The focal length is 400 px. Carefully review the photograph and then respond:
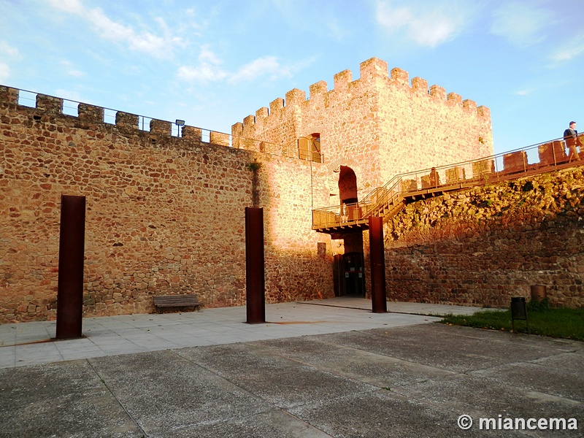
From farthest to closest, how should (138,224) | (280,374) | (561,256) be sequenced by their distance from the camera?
(138,224)
(561,256)
(280,374)

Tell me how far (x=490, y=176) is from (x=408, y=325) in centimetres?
686

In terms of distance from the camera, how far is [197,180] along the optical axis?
560 inches

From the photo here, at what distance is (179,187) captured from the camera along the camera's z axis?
45.1 feet

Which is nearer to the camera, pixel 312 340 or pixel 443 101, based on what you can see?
pixel 312 340

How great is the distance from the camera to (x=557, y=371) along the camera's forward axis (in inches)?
185

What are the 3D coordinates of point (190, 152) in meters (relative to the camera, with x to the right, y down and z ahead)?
(-3.64, -2.39, 14.20)

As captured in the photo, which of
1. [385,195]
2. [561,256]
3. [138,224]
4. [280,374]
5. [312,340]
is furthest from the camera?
[385,195]

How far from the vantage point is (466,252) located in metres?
12.9

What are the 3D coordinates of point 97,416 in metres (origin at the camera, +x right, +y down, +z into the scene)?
(-1.58, 1.60, 3.22)

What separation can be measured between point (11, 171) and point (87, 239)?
2619 mm

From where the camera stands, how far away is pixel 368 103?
18062 millimetres

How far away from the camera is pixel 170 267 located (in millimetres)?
13172

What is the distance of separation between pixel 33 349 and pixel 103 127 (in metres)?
8.04

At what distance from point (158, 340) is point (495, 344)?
5664 mm

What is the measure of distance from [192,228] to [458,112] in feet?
52.2

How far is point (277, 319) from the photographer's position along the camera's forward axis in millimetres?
10391

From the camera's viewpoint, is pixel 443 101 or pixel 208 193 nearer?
pixel 208 193

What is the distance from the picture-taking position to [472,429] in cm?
295

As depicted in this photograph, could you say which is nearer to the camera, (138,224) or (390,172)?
(138,224)

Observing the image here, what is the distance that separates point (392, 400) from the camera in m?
3.62

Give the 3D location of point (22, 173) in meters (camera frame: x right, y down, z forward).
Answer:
(-7.33, -1.24, 10.77)

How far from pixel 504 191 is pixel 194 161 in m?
10.4
